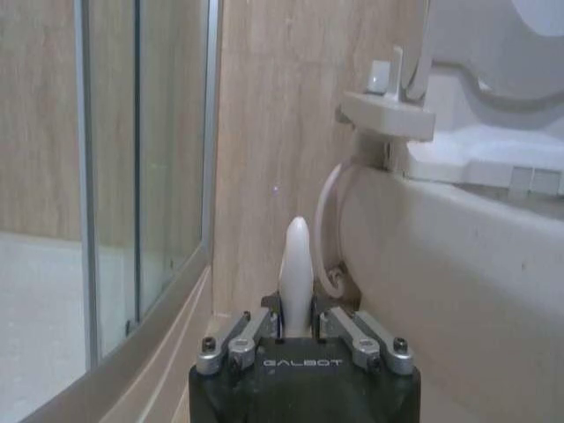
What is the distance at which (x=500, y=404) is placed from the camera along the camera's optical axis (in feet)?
0.951

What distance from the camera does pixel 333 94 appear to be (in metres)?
0.751

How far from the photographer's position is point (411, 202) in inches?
15.41

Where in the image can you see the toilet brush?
[296,274]

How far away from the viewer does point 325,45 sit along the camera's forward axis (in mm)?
738

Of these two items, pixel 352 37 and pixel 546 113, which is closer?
pixel 546 113

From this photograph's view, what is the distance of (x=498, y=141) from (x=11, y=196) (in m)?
1.173

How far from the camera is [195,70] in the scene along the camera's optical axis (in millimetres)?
680

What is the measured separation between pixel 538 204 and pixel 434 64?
0.233 meters

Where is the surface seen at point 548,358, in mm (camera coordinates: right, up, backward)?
(221, -87, -240)

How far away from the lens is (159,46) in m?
0.519

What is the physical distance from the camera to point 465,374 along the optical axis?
325 millimetres

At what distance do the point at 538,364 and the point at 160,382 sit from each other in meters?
0.556

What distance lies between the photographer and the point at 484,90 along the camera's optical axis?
1.517 ft

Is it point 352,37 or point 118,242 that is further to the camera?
point 352,37

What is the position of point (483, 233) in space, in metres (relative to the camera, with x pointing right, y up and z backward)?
(0.204, -0.010, -0.293)

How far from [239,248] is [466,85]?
56.6cm

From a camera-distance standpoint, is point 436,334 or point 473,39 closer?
point 436,334
